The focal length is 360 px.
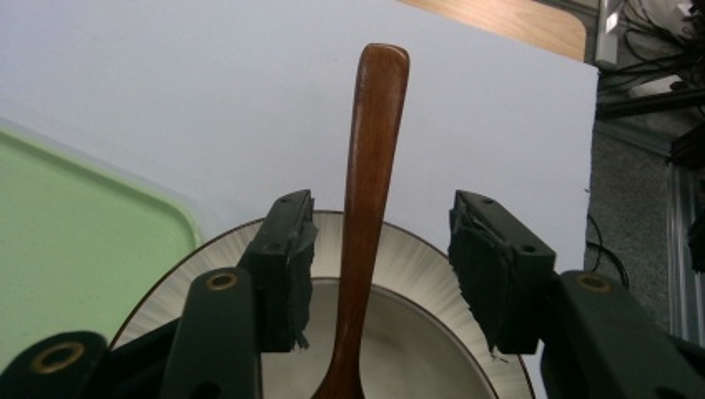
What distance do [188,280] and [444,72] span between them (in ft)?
0.75

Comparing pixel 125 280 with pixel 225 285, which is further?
pixel 125 280

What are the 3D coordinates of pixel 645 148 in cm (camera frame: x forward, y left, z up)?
(114.0, -93.5, 16.0)

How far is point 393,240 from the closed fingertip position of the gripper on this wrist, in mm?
70

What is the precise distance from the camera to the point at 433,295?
172 mm

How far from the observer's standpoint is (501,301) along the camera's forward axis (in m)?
0.07

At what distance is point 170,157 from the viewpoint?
222 mm

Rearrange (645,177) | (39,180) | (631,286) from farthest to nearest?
1. (645,177)
2. (631,286)
3. (39,180)

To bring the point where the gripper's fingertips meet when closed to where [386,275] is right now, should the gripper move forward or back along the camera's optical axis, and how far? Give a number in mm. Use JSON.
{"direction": "forward", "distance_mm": 61}

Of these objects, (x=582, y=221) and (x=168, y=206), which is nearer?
(x=168, y=206)

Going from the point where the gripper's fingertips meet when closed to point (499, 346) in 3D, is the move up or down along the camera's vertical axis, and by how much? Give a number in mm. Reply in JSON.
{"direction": "down", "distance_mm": 25}

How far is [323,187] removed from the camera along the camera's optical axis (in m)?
0.22

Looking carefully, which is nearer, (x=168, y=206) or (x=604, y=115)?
(x=168, y=206)

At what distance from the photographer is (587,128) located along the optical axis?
0.27 metres

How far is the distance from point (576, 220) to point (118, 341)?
0.850 ft

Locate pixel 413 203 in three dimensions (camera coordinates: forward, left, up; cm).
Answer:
(22.4, -3.8, -0.3)

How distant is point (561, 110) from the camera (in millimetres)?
272

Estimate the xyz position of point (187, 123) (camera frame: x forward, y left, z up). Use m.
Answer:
(0.233, 0.107, 0.049)

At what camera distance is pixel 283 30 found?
0.28 metres

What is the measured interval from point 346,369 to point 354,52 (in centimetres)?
24.0

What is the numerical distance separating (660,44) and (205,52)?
174.9cm

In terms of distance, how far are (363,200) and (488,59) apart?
0.825ft

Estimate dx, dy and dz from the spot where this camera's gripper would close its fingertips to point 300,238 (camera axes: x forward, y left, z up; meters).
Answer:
(-0.031, 0.020, -0.002)

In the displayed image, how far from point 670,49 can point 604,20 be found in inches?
10.56

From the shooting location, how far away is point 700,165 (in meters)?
1.09

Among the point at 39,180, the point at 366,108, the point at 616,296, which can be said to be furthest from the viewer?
the point at 39,180

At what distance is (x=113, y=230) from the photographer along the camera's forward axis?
0.20 m
